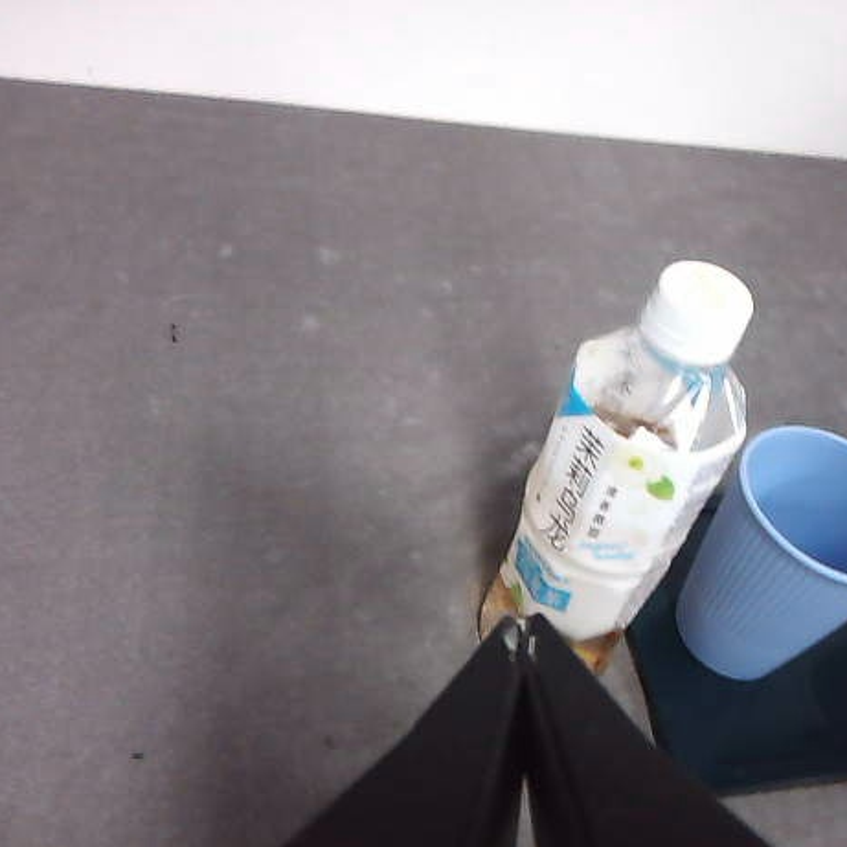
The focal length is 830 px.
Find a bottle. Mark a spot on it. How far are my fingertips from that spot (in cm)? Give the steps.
Where the fingertips would meet: pixel (531, 642), depth ≈ 12.3 cm
Bottle: pixel (647, 430), depth ≈ 26.3 cm
Ahead = object depth - fingertip depth = 26.3 - 12.3 = 14.0 cm
Right of the fingertips ≈ 3.8 cm
Down from the fingertips ≈ -3.3 cm
Distance = sqrt(ahead^2 + right^2 + down^2) = sqrt(14.0^2 + 3.8^2 + (-3.3)^2) = 14.9 cm
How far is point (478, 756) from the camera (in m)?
0.08
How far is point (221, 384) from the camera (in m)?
0.45
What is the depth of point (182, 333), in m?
0.47
